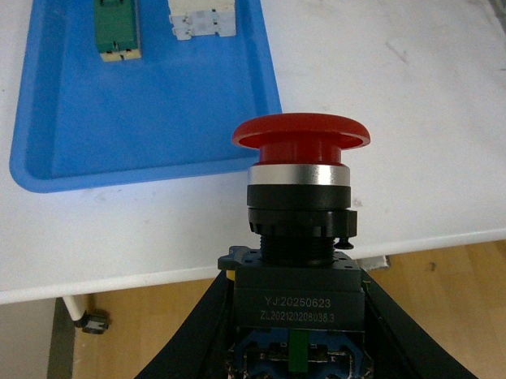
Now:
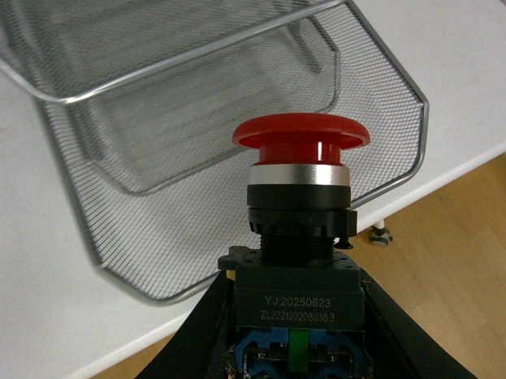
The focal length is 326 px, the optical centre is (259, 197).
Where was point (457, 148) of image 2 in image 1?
out of view
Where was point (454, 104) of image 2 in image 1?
out of view
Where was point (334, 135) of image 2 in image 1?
on the gripper
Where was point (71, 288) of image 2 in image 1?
hidden
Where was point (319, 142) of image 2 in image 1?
moved
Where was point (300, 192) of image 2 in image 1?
moved
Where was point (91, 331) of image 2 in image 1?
hidden
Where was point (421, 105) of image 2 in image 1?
out of view
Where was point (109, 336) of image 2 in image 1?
hidden
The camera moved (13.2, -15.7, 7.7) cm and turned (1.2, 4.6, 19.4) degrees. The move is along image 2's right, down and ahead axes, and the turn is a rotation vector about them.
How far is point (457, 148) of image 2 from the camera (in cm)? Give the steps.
Match in image 1: out of view, so can't triangulate
Estimated depth: about 37.1 cm
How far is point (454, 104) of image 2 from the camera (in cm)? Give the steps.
Match in image 1: out of view, so can't triangulate
Estimated depth: about 39.2 cm
